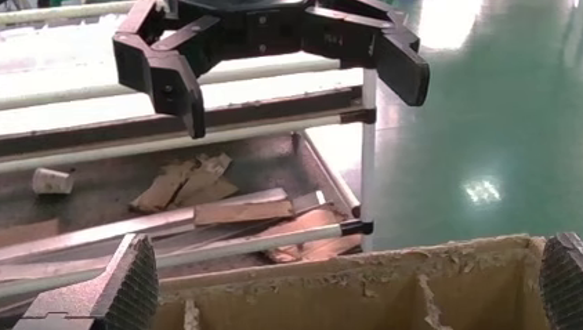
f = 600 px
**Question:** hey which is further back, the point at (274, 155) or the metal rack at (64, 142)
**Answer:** the point at (274, 155)

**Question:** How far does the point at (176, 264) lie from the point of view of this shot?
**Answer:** 1298 mm

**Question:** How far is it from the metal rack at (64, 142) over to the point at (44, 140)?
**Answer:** 32 mm

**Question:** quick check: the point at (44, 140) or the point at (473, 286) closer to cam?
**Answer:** the point at (473, 286)

